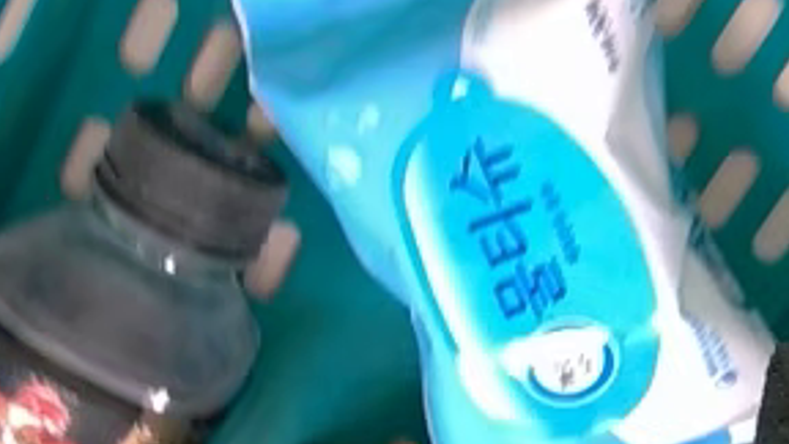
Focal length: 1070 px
Measure the width of the black screw lid from the image. Measure in centimeters. Digits only.
=> 3.7
How far into the scene is the black screw lid, counting from the camera? Measure in centimeters. Digits only.
=> 21.8
